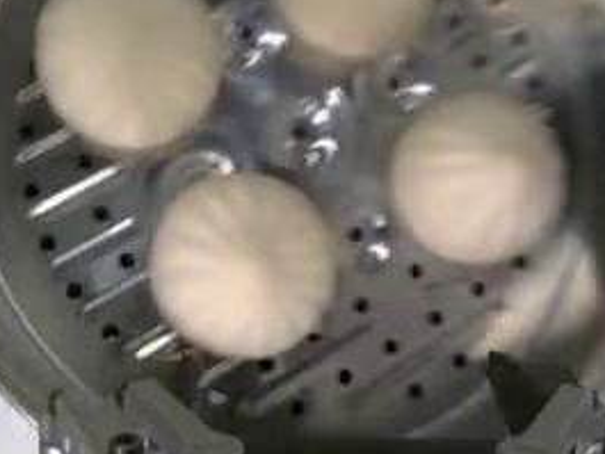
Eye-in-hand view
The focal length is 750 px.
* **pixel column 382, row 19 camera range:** 31 cm
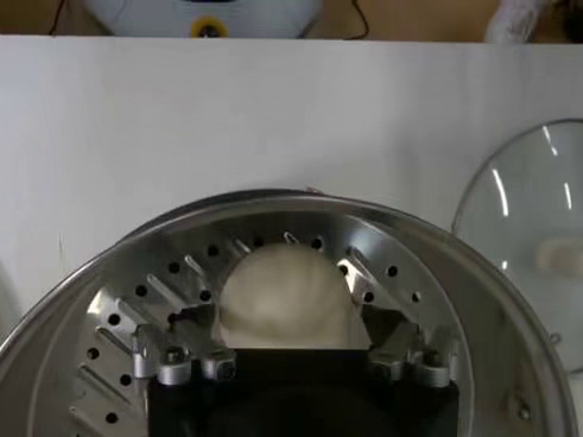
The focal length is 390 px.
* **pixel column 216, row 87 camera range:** 37 cm
